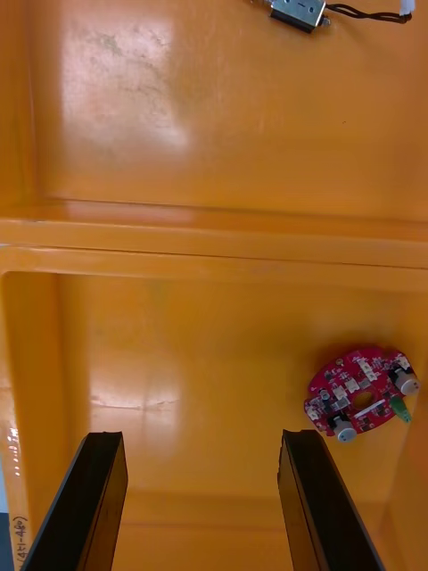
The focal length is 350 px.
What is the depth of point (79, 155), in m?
0.243
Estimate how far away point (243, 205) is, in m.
0.252
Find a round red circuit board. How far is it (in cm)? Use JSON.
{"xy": [365, 387], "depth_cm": 28.2}
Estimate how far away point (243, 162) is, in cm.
24.3
